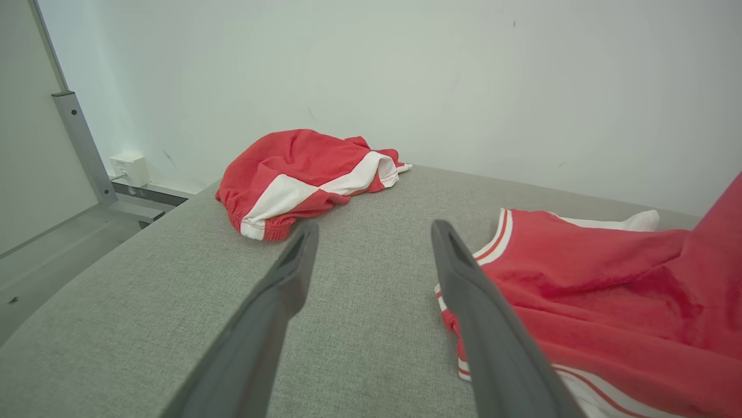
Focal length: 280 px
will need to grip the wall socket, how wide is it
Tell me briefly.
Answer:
I'd say 10 centimeters.
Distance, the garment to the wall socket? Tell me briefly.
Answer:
I'd say 110 centimeters.
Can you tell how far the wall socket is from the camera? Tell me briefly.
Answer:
The wall socket sits about 81 centimeters away.
